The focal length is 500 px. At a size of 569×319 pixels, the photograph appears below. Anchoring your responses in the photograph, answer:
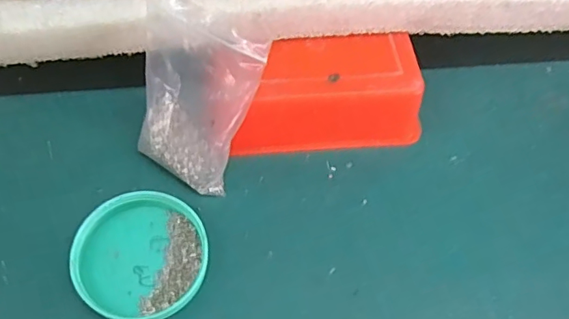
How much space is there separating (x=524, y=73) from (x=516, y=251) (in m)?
0.13

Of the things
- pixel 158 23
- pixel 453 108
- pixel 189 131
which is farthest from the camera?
pixel 453 108

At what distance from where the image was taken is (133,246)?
0.26 metres

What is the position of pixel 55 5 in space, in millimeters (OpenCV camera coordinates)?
(-118, -79, 254)

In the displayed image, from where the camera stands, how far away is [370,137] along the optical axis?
0.994 ft

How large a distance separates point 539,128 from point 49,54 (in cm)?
29.9

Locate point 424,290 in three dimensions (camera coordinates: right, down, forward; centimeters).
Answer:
(7.3, 6.9, 26.5)

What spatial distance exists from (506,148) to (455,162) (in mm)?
36

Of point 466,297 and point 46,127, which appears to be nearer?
point 466,297

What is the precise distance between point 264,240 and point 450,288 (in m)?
0.10

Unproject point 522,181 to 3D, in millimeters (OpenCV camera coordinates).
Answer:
(141, 13, 305)

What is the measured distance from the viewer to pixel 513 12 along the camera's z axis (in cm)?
29.6

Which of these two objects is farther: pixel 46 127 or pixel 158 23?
pixel 46 127

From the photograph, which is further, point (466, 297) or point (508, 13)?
point (508, 13)

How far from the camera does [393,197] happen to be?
0.29 m

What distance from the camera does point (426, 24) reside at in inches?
11.62

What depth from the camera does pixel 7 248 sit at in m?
0.26

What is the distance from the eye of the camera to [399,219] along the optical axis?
28.4cm

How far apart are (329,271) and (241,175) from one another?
2.93 inches

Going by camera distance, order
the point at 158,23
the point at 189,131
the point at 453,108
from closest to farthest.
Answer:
the point at 158,23 → the point at 189,131 → the point at 453,108

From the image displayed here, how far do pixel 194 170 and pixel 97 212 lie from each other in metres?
0.06

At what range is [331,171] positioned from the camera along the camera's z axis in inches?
11.58

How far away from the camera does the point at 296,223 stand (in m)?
0.28
